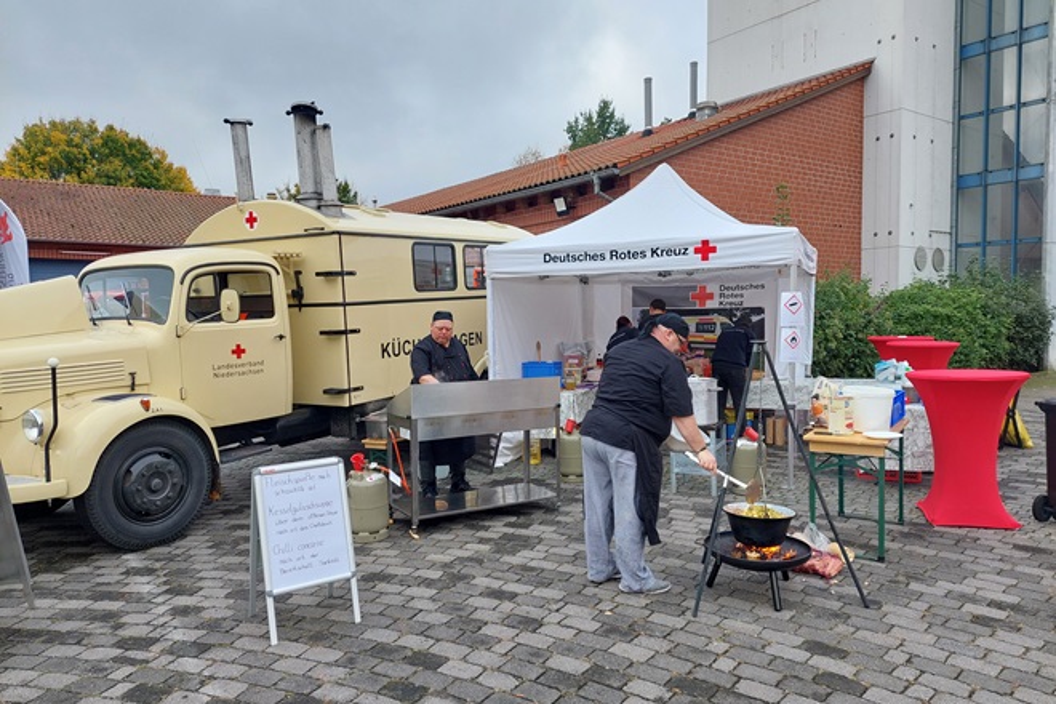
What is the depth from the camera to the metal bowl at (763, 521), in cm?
418.4
